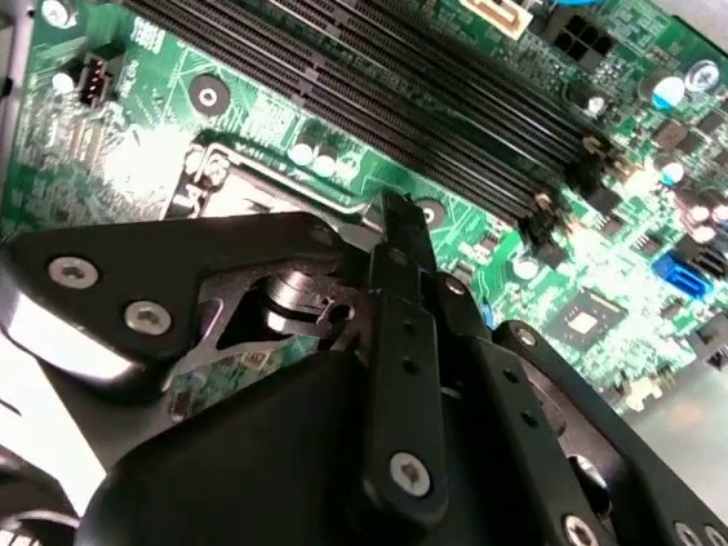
Input: Am I right that pixel <208, 378> is closer to the camera than pixel <466, 202>, or not? Return a boolean.
Output: False
Input: Depth estimate for pixel <93, 181>, please. (in centimeters)
Output: 16.2 cm
Input: Tell which is farther away: pixel <399, 374> or pixel <417, 220>.
Output: Pixel <417, 220>
Input: Please report the distance between the lens and pixel <359, 318>. (in centimeters)
Output: 10.3 cm
Input: Estimate how far from the lens pixel <648, 30> is. (in centimeters)
Output: 12.9 cm
Input: Pixel <399, 374> and pixel <417, 220>: distance in centimeters?
Output: 7.5 cm
Input: Tell me how far it is between pixel <648, 30> and pixel <359, 318>. (in centimeters)
Output: 10.6 cm
